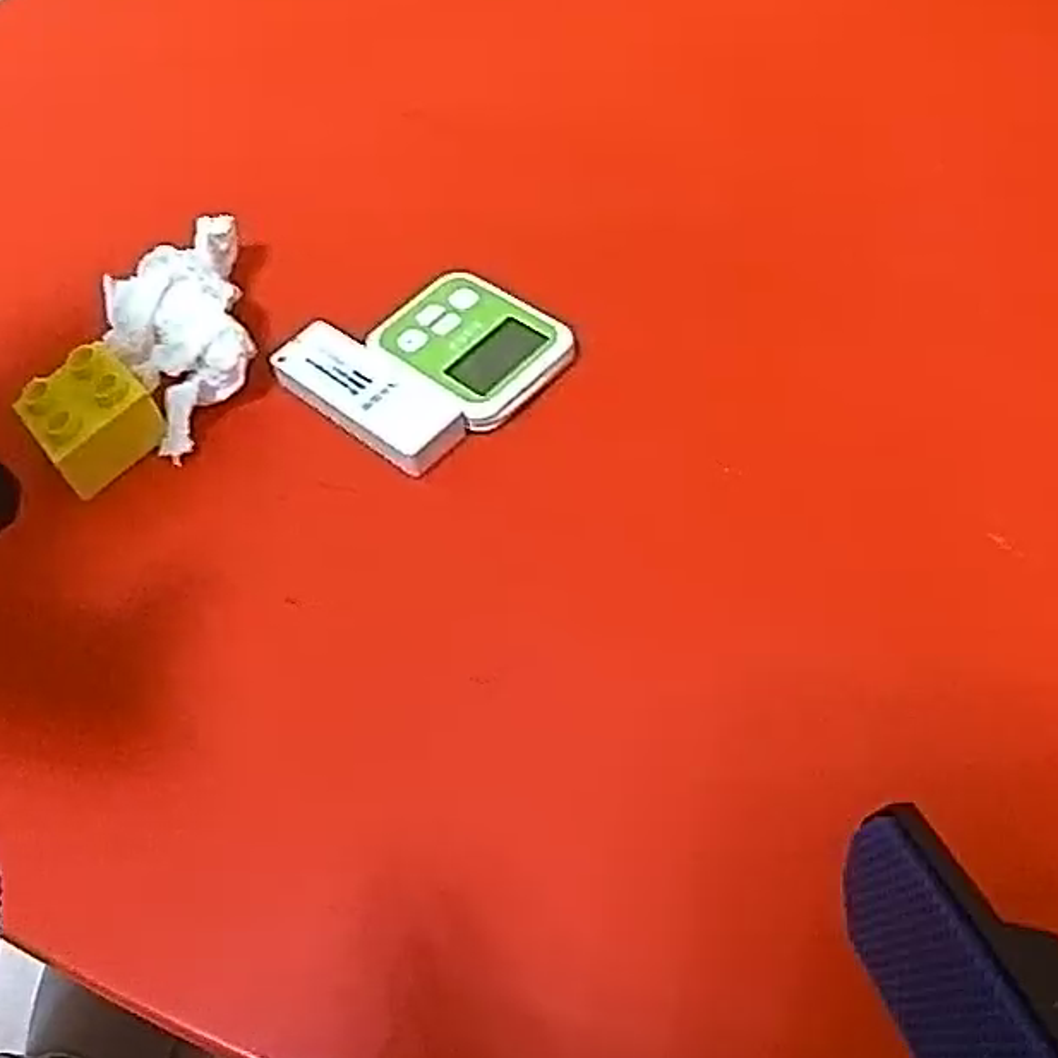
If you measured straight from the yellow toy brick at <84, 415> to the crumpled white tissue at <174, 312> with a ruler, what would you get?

about 4.2cm

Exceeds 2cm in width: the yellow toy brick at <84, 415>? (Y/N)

Y

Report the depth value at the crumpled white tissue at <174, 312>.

about 29.1cm

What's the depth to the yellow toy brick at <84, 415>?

about 27.2cm

